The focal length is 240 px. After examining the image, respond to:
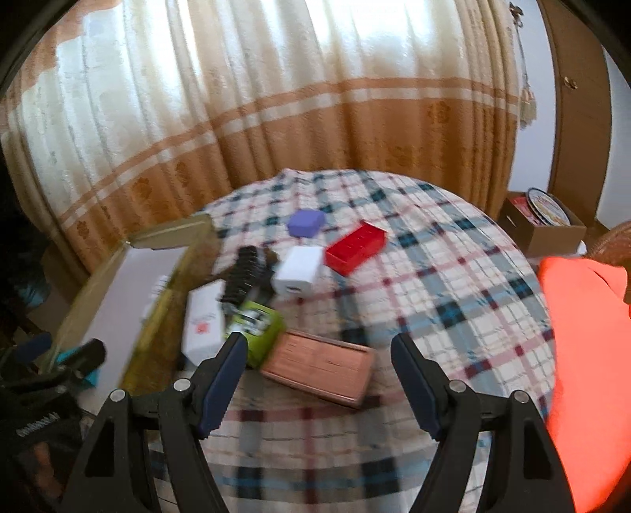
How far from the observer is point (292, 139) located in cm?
54.0

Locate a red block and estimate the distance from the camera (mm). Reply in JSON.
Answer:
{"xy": [355, 247], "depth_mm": 236}

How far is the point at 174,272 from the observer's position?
0.21 m

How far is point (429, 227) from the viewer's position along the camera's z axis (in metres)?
0.26

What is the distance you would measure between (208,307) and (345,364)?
0.13 meters

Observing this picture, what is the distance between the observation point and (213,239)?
30.1 cm

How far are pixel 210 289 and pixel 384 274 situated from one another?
0.558 feet

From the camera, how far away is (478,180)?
1.980 ft

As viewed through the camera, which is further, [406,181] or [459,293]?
[406,181]

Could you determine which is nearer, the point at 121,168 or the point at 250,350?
the point at 250,350

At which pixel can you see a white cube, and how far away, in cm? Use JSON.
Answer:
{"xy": [298, 270], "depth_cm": 22.5}

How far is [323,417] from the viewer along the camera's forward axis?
14.1cm

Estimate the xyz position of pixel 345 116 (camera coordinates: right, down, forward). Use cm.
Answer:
(7.1, -40.0, 52.7)

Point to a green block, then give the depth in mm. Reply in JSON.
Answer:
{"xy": [258, 326], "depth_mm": 173}

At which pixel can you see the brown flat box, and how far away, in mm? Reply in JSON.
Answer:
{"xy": [322, 365], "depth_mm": 156}

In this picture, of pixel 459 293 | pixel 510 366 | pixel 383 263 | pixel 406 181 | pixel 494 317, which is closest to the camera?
pixel 510 366

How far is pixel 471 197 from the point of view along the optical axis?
25.60 inches

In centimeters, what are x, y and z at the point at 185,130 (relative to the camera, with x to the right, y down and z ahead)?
(-37.0, -39.8, 51.9)

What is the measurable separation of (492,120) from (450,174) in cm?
24.8

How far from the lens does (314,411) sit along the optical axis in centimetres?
14.6

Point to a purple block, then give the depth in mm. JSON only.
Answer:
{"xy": [306, 223], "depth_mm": 291}

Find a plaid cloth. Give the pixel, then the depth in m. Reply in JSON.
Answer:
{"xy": [434, 284], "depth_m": 0.201}

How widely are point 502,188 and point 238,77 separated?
2.854 feet
